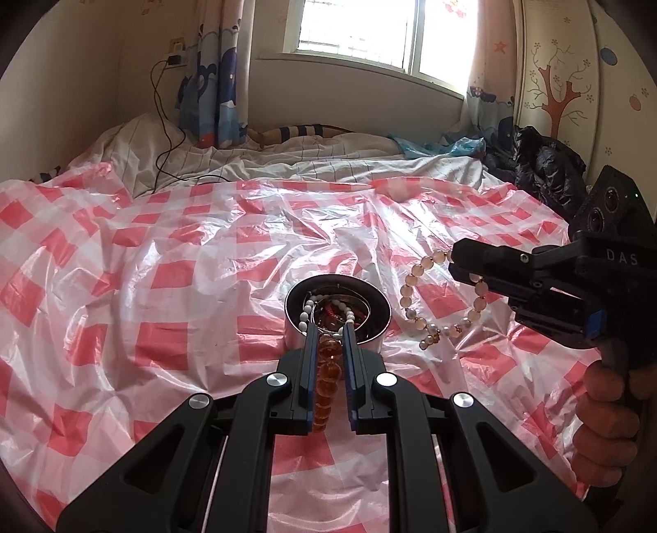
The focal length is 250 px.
- Is it the case that the round steel tin at (371, 333) is closer to the camera than the crinkled red-and-white checked plastic sheet at (172, 287)?
- Yes.
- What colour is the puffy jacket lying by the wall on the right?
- Black
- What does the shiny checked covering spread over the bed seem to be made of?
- Thin plastic
- farther from camera: the spot at pixel (164, 228) than the spot at pixel (338, 87)?
- No.
- Depth to the spot at pixel (367, 343), please.
- 19.5cm.
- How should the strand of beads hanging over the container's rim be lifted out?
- Gently, without snagging it
